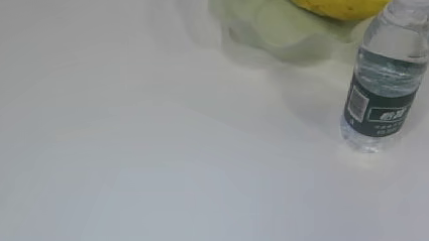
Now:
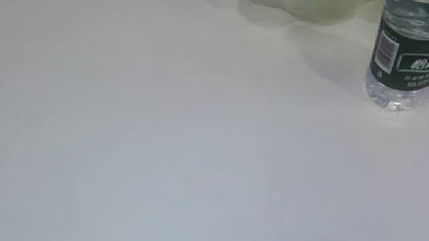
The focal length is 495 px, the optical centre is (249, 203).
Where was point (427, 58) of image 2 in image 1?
[394, 111]
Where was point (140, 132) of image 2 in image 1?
[133, 174]
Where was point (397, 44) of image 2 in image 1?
[367, 99]
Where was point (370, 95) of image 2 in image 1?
[345, 137]
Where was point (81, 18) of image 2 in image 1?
[74, 59]
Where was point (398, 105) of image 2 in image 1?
[369, 148]
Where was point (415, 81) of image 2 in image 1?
[384, 129]
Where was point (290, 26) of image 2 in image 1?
[271, 67]
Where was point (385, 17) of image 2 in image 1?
[356, 73]
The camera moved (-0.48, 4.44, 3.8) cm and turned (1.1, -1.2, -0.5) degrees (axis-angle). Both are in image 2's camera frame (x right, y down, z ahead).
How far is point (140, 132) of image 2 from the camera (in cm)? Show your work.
Same point in image 1: (133, 174)
Lens distortion: small
Without the rotation = (133, 174) rotated by (-1.1, 1.2, 0.5) degrees = (144, 183)
Disparity in y = 183 - 132 = 51 px
Pixels from centre = 183 - 203 = -20 px
Depth = (focal length · move down - pixels from centre · move ahead) / disparity = (495 · 4.44 - (-20) · 3.8) / 51 = (2197.8 - (-76)) / 51 = 2273.8 / 51 = 44.6 cm
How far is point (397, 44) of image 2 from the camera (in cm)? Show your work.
Same point in image 1: (367, 99)
Lens distortion: small
Without the rotation = (367, 99) rotated by (-1.1, 1.2, 0.5) degrees = (378, 109)
Disparity in y = 109 - 44 = 65 px
Pixels from centre = 109 - 203 = -94 px
Depth = (focal length · move down - pixels from centre · move ahead) / disparity = (495 · 4.44 - (-94) · 3.8) / 65 = (2197.8 - (-357.2)) / 65 = 2555 / 65 = 39.3 cm
